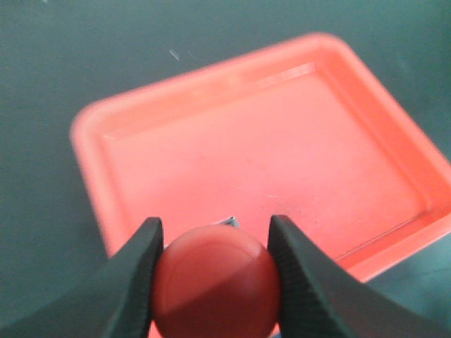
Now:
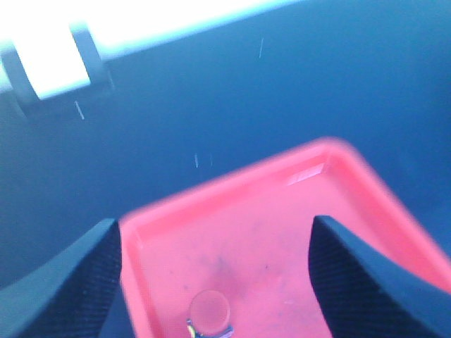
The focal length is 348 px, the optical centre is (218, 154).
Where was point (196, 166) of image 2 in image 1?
[174, 59]
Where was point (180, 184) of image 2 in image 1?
[156, 76]
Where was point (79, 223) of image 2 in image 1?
[38, 113]
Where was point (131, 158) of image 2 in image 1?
[98, 46]
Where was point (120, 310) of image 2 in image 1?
[89, 202]
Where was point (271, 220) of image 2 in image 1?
[256, 116]
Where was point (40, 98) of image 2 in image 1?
out of view
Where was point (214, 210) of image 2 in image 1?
[194, 105]
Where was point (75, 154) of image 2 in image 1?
[30, 39]
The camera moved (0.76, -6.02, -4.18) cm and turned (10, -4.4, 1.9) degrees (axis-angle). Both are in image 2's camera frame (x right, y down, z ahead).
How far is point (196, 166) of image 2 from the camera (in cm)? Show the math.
Match in image 1: (174, 59)
Lens distortion: small
With the camera's turn undone = (174, 59) rotated by (-10, 4.4, -1.9) degrees = (200, 123)
Disparity in y = 123 - 166 = -43 px
Pixels from centre = 123 - 154 = -31 px
Depth = (focal length * move down - pixels from centre * move ahead) / disparity = (348 * (-6.02) - (-31) * (-4.18)) / (-43) = (-2094.96 - 129.58) / (-43) = -2224.54 / (-43) = 51.7 cm
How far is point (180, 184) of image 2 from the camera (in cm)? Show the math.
Match in image 1: (156, 76)
Lens distortion: small
With the camera's turn undone = (156, 76) rotated by (-10, 4.4, -1.9) degrees = (183, 140)
Disparity in y = 140 - 184 = -44 px
Pixels from centre = 140 - 154 = -14 px
Depth = (focal length * move down - pixels from centre * move ahead) / disparity = (348 * (-6.02) - (-14) * (-4.18)) / (-44) = (-2094.96 - 58.52) / (-44) = -2153.48 / (-44) = 48.9 cm
